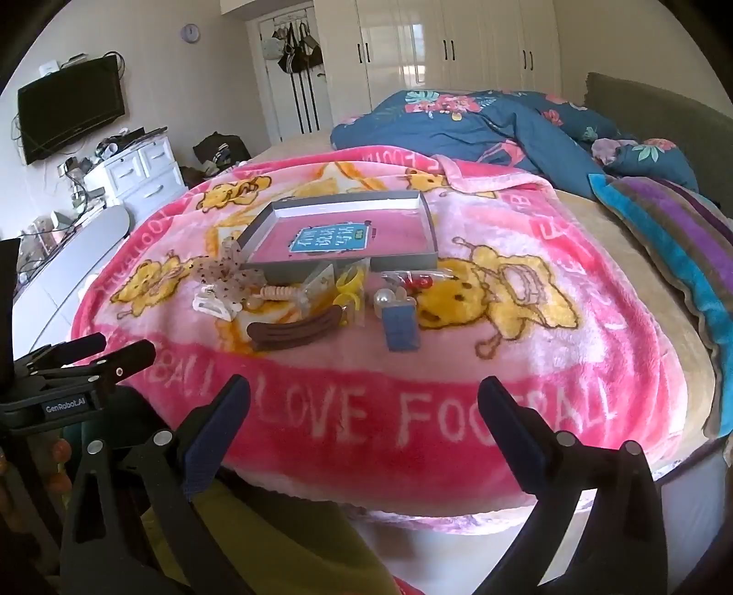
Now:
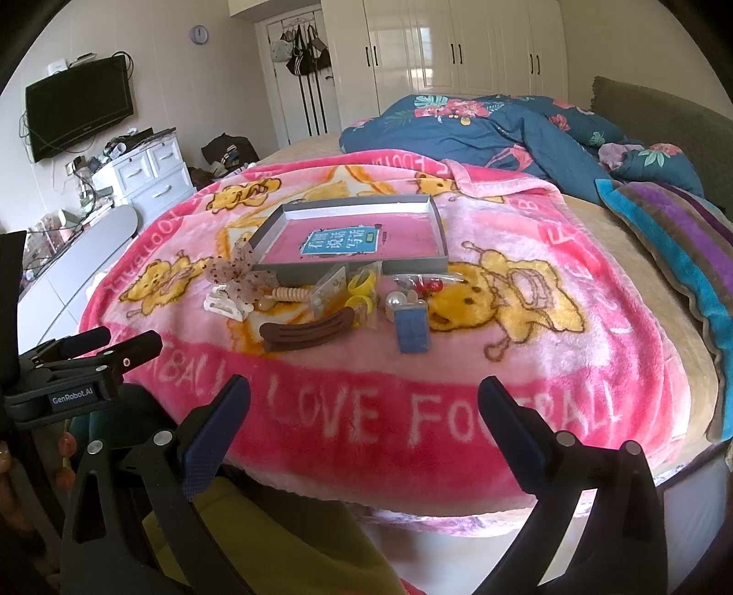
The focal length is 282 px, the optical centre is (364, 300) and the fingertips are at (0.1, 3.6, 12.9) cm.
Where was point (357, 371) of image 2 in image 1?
[345, 370]
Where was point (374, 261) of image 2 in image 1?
[362, 257]
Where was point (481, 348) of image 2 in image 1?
[472, 345]
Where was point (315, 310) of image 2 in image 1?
[302, 308]
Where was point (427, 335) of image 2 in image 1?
[415, 333]
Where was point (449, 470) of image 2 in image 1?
[439, 469]
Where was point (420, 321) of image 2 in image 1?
[409, 318]
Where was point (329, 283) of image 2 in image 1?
[316, 280]
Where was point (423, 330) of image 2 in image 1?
[411, 328]
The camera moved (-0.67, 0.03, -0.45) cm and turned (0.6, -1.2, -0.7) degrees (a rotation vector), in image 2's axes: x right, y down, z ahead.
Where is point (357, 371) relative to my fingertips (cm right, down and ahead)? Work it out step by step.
Match in image 1: (345, 370)
Lens distortion: small
Corrected for the turn = (345, 370) rotated by (-0.6, 1.2, 0.7) degrees = (350, 373)
Disparity in x = 350 - 357 = -7 px, too small to triangulate
Estimated depth ≈ 26.6 cm
Right of the camera = (x - centre x) * depth / focal length = (357 - 364) * 26.6 / 282 = -0.7 cm
Down from the camera = (y - centre y) * depth / focal length = (371 - 300) * 26.6 / 282 = 6.7 cm
Offset = (right, down, depth) - fingertips = (-0.7, 6.7, 26.6) - (0.1, 3.6, 12.9) = (-0.8, 3.1, 13.7) cm
Between the fingers? no
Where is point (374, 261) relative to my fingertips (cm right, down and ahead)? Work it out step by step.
Match in image 1: (362, 257)
Lens distortion: small
Corrected for the turn = (362, 257) rotated by (-0.6, 1.2, 0.7) degrees = (368, 260)
Disparity in x = 368 - 374 = -6 px, too small to triangulate
Estimated depth ≈ 34.0 cm
Right of the camera = (x - centre x) * depth / focal length = (374 - 364) * 34.0 / 282 = 1.2 cm
Down from the camera = (y - centre y) * depth / focal length = (261 - 300) * 34.0 / 282 = -4.7 cm
Offset = (right, down, depth) - fingertips = (1.2, -4.7, 34.0) - (0.1, 3.6, 12.9) = (1.1, -8.3, 21.1) cm
Between the fingers? no
